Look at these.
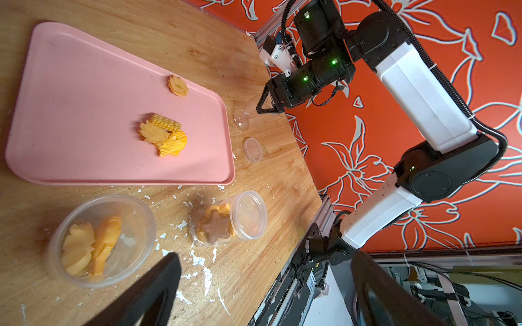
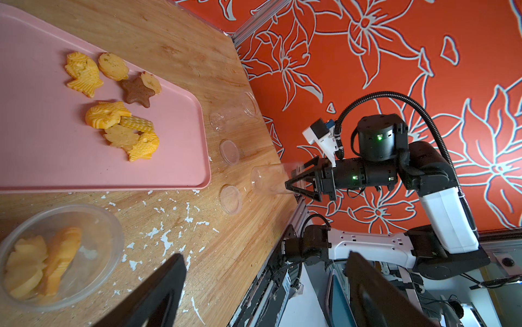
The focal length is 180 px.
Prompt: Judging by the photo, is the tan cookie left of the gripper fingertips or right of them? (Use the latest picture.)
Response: left

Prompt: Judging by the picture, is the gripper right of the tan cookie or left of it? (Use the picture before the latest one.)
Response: right

